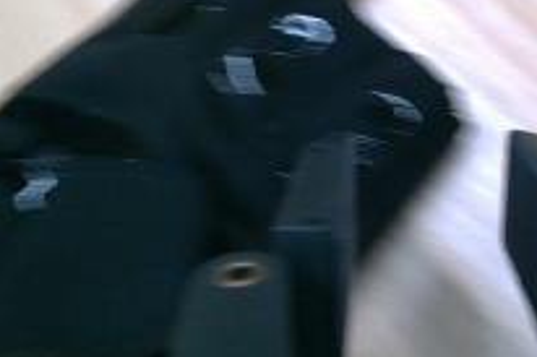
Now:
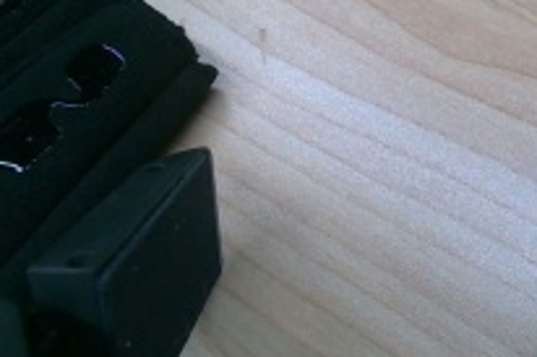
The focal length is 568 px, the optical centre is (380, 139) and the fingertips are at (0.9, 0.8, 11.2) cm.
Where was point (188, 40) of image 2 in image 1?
[449, 96]
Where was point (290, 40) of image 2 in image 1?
[526, 105]
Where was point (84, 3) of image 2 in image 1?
[370, 52]
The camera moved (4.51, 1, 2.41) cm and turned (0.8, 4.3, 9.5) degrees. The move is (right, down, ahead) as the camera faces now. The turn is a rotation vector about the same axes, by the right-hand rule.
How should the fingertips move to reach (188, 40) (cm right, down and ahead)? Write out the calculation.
In image 1: (449, 96)
Lens distortion: small
Without the rotation = (449, 96) rotated by (-0.8, -4.3, -9.5) degrees = (399, 97)
Parallax in x = 399 - 188 = 211 px
Pixels from centre = 399 - 380 = 19 px
Depth = (focal length * move right - pixels from centre * move ahead) / parallax = (568 * 4.51 - 19 * 2.41) / 211 = (2561.68 - 45.79) / 211 = 2515.89 / 211 = 11.9 cm
Right of the camera = (x - centre x) * depth / focal length = (188 - 380) * 11.9 / 568 = -4.0 cm
Down from the camera = (y - centre y) * depth / focal length = (40 - 139) * 11.9 / 568 = -2.1 cm
From the fingertips = (right, down, depth) - fingertips = (-4.0, -2.1, 11.9) - (0.9, 0.8, 11.2) = (-4.9, -2.9, 0.7) cm
Would closing now pinch that exact spot? no
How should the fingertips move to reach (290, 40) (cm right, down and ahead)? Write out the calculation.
In image 1: (526, 105)
Lens distortion: small
Without the rotation = (526, 105) rotated by (-0.8, -4.3, -9.5) degrees = (475, 94)
Parallax in x = 475 - 290 = 185 px
Pixels from centre = 475 - 380 = 95 px
Depth = (focal length * move right - pixels from centre * move ahead) / parallax = (568 * 4.51 - 95 * 2.41) / 185 = (2561.68 - 228.95) / 185 = 2332.73 / 185 = 12.6 cm
Right of the camera = (x - centre x) * depth / focal length = (290 - 380) * 12.6 / 568 = -2.0 cm
Down from the camera = (y - centre y) * depth / focal length = (40 - 139) * 12.6 / 568 = -2.2 cm
From the fingertips = (right, down, depth) - fingertips = (-2.0, -2.2, 12.6) - (0.9, 0.8, 11.2) = (-2.9, -3.0, 1.4) cm
Would closing now pinch that exact spot? no
